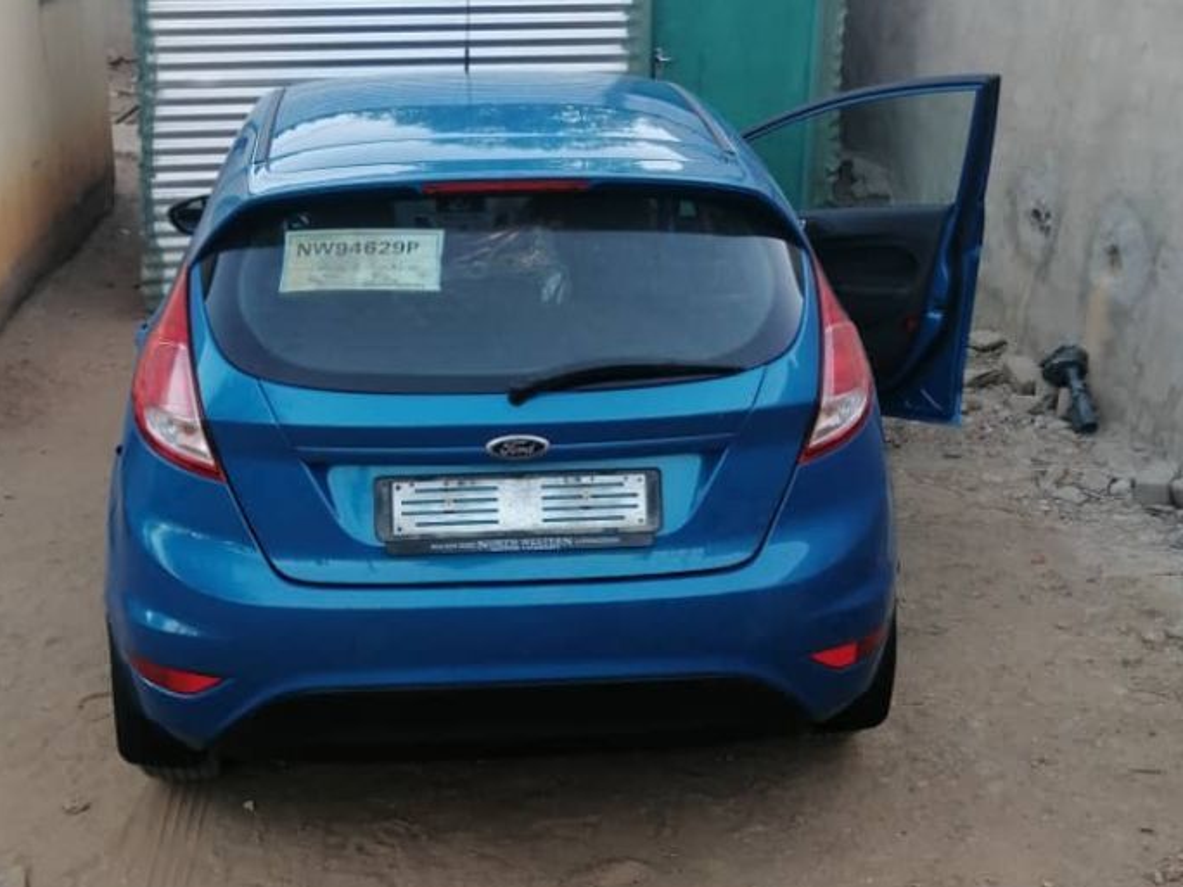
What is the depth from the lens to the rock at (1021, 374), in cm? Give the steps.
Edge pixels: (1020, 354), (1020, 394)
Real size across the view ≈ 17.2 cm
Size in pixels = 394 - 354 = 40 px
Focal length ≈ 1600 px
Distance = focal length × real size / size in pixels = 1600 × 17.2 / 40 = 688.0 cm
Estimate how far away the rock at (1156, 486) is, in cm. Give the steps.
Edge pixels: (1132, 480), (1179, 480)
Real size across the view ≈ 16.8 cm
Size in pixels = 1179 - 1132 = 47 px
Distance = focal length × real size / size in pixels = 1600 × 16.8 / 47 = 571.9 cm
